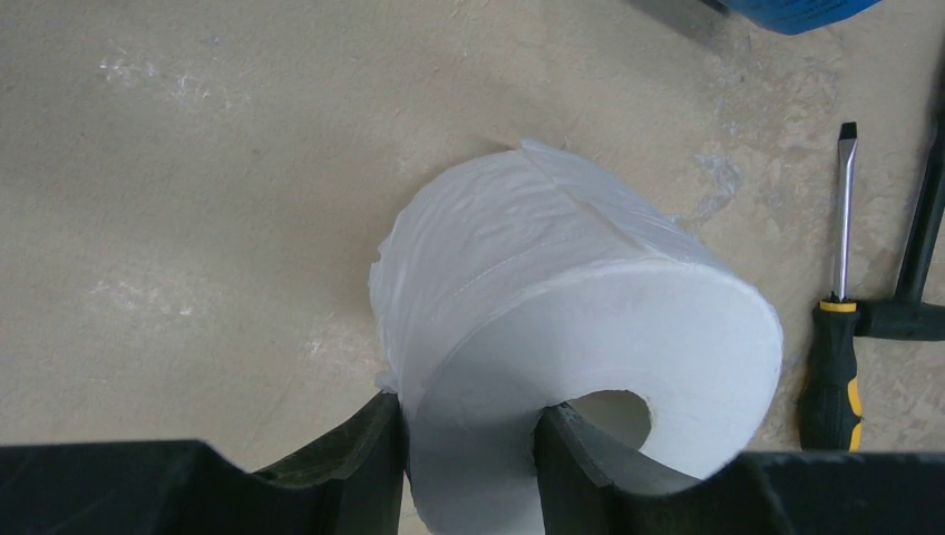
- If the robot collected items in top-down order as shown in the photo, which of the yellow-black screwdriver seen at <828, 406> or the white roll seen at <553, 300> would be collected later?
- The yellow-black screwdriver
- Hand placement for shoving the yellow-black screwdriver seen at <828, 406> toward the gripper: left or right side of it, from the camera's view?
- Right
- To focus on the yellow-black screwdriver seen at <828, 406> instead of the white roll seen at <553, 300>, should a photographer set the lens nearer or farther?
- Farther
- For which would a laser rangefinder at the camera measure a longer light flight time: the yellow-black screwdriver seen at <828, 406> or the white roll seen at <553, 300>?
- The yellow-black screwdriver
- Is it wrong to say that the yellow-black screwdriver seen at <828, 406> sits left of the white roll seen at <553, 300> from the camera's point of view?
- Yes
- Sliding a ruler held flat across the picture from its bottom edge upward, which of the white roll seen at <553, 300> or the yellow-black screwdriver seen at <828, 406> does the ruler reach first?
- The yellow-black screwdriver
